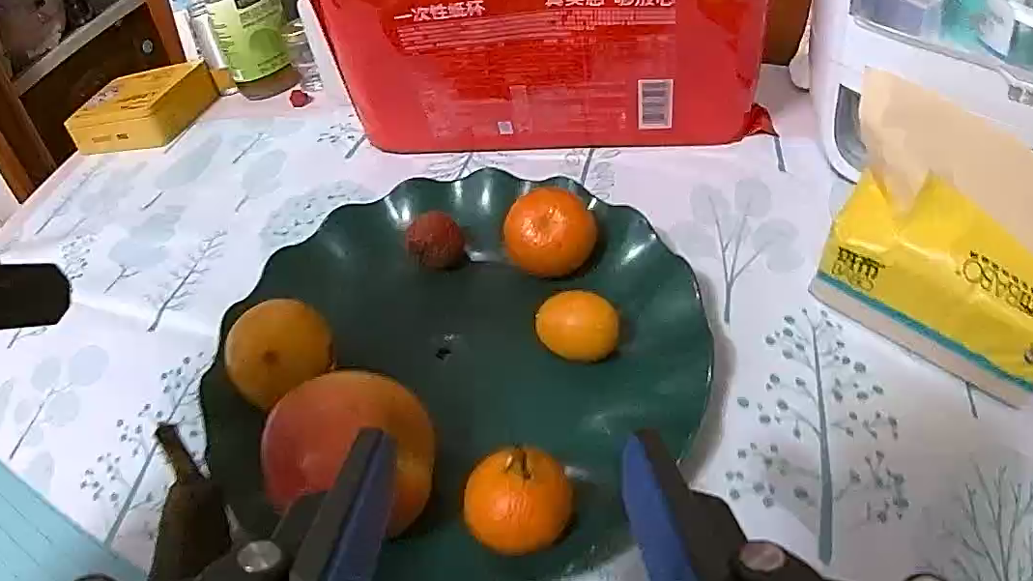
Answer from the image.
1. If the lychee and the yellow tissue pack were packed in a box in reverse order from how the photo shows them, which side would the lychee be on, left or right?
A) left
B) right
B
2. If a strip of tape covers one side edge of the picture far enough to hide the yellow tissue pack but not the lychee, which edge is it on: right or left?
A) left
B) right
B
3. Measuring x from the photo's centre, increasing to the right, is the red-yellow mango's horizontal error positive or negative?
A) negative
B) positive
A
